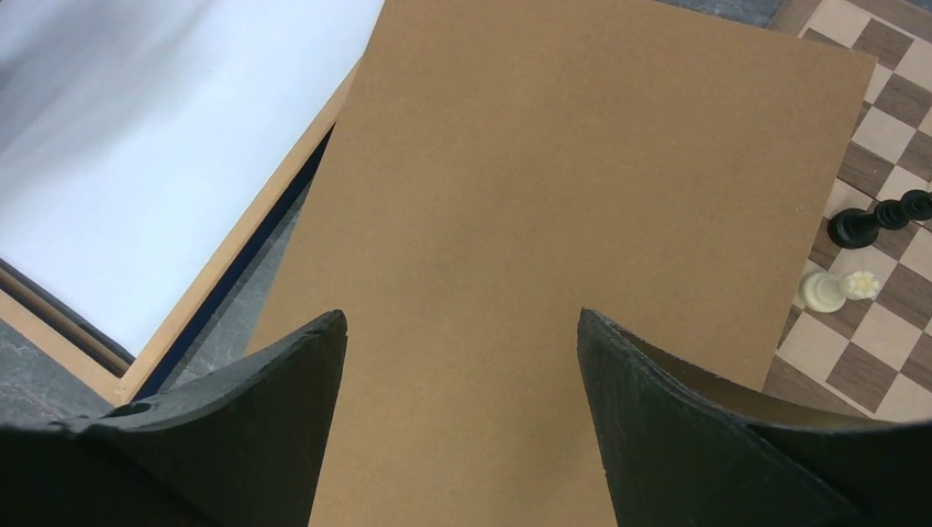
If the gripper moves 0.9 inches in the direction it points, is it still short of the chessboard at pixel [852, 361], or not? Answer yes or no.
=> Yes
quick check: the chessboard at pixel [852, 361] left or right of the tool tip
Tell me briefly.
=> The chessboard at pixel [852, 361] is positioned to the gripper's right.
